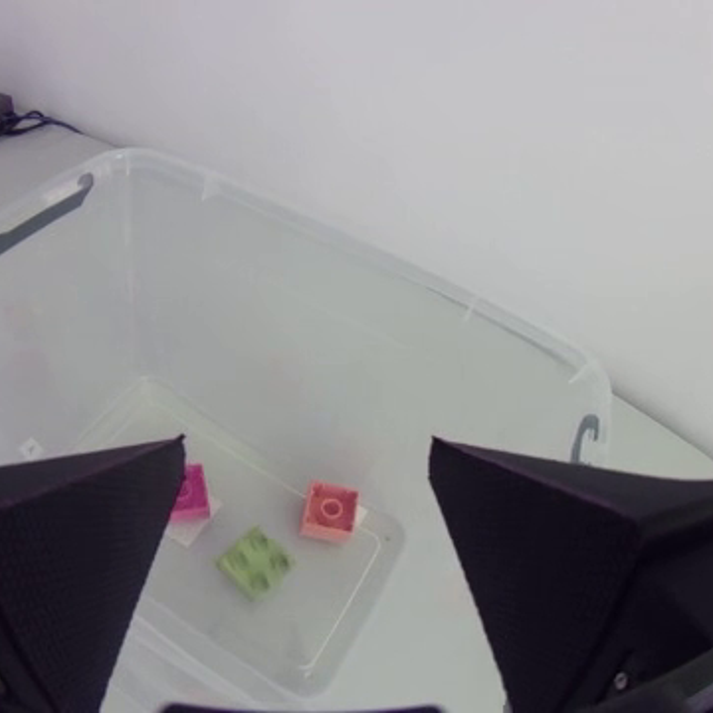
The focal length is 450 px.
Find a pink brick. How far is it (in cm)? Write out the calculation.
Pixel: (327, 517)
Edge pixels: (305, 507), (356, 518)
Span in pixels = √((356 − 305)² + (518 − 507)²) = 52 px
Physical span ≈ 3.3 cm
Distance = focal length × physical span / span in pixels = 450 × 3.3 / 52 = 28.6 cm
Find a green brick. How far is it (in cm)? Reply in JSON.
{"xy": [254, 563], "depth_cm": 23.9}
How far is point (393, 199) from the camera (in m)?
0.453
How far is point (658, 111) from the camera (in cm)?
25.7
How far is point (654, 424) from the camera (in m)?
0.388
